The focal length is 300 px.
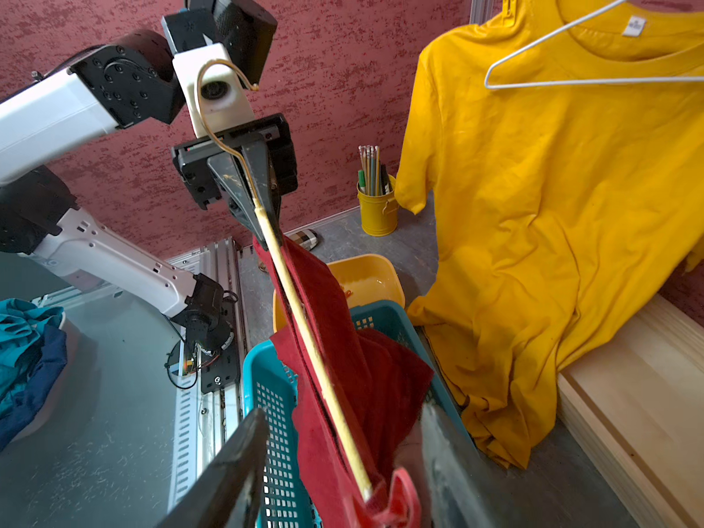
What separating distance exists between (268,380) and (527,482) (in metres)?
0.387

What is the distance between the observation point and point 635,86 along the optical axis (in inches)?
13.24

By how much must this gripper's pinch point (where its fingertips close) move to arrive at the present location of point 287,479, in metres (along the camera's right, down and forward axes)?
(-0.088, 0.230, 0.317)

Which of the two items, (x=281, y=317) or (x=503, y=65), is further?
(x=281, y=317)

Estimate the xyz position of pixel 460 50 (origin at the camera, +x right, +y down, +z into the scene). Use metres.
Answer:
(0.132, -0.246, 0.367)

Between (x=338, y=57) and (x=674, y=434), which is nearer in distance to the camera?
(x=674, y=434)

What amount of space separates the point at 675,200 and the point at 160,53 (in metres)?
0.592

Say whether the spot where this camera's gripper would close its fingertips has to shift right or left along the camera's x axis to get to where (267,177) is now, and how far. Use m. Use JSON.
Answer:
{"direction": "left", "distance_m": 0.066}

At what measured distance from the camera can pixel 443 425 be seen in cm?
8.8

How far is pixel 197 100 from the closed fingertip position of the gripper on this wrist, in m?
0.198

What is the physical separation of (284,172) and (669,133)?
449 millimetres

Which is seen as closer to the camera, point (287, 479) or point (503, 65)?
point (503, 65)

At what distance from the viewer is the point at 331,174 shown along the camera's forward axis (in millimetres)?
812

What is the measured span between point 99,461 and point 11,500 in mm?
136

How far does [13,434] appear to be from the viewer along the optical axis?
470 mm

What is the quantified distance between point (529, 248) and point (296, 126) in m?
0.548

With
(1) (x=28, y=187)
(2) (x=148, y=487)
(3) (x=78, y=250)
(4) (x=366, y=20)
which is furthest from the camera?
(4) (x=366, y=20)

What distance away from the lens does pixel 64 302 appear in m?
0.731

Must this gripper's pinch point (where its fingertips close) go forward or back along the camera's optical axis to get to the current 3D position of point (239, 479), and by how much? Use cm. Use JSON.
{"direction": "back", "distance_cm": 2.8}

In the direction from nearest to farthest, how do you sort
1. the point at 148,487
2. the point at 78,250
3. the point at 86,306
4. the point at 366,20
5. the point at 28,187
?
the point at 28,187
the point at 78,250
the point at 148,487
the point at 366,20
the point at 86,306

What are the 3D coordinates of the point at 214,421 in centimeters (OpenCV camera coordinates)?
(-23.9, 25.3, 50.6)

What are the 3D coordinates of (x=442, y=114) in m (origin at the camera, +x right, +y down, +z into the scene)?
(0.128, -0.199, 0.424)

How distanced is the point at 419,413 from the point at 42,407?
0.680m

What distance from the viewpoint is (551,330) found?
451 millimetres

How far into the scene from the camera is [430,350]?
541mm

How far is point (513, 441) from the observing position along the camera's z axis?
0.423 m

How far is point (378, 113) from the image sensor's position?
753 mm
